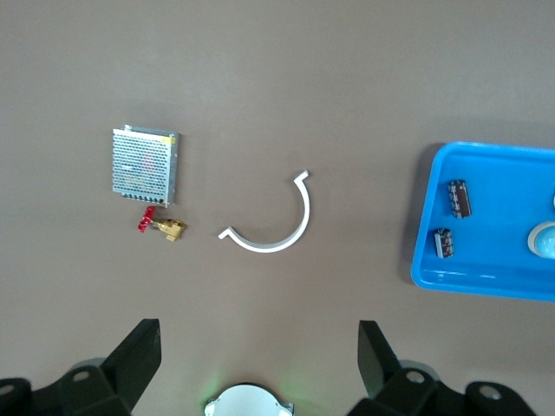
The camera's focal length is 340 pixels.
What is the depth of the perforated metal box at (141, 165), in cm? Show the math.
True size ≈ 10.8 cm
Edge pixels: (113, 163), (175, 168)
Size in the image = √((175 - 113)² + (168 - 163)²) = 62 px
Depth = focal length · true size / size in the image = 340 · 10.8 / 62 = 59.2 cm
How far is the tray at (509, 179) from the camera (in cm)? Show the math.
True size ≈ 26.4 cm
Edge pixels: (482, 294), (495, 145)
Size in the image = √((495 - 482)² + (294 - 145)²) = 150 px
Depth = focal length · true size / size in the image = 340 · 26.4 / 150 = 59.8 cm
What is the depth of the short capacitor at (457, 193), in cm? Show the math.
True size ≈ 6.4 cm
Edge pixels: (455, 180), (463, 216)
Size in the image = √((463 - 455)² + (216 - 180)²) = 37 px
Depth = focal length · true size / size in the image = 340 · 6.4 / 37 = 58.8 cm
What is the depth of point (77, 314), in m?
0.70
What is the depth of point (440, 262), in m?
0.62
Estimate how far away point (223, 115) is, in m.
0.58
